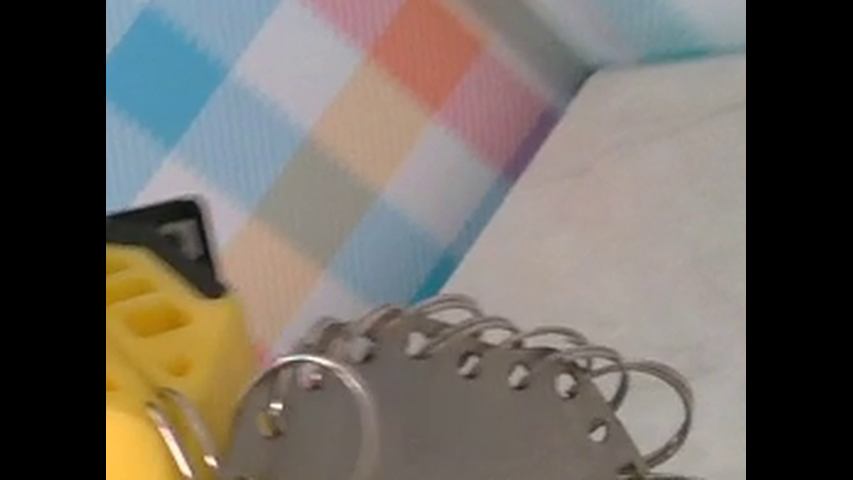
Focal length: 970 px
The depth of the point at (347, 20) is 85.6 cm.
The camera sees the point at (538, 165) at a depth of 86.3 cm.
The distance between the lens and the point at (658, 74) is 81.5 cm.
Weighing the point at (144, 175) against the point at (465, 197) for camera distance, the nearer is the point at (144, 175).
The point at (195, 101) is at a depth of 79.9 cm.
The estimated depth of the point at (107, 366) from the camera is 13.2 cm.
